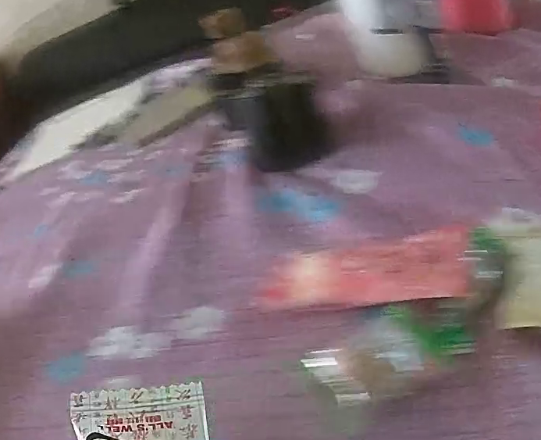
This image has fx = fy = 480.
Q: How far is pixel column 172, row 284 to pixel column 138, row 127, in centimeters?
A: 29.6 cm
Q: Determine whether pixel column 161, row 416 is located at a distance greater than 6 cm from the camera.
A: yep
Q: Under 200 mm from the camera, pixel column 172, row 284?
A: nope
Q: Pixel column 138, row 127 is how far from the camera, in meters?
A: 0.508 m
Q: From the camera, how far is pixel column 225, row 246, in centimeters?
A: 27.4 cm
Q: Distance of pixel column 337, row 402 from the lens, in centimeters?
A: 17.2 cm
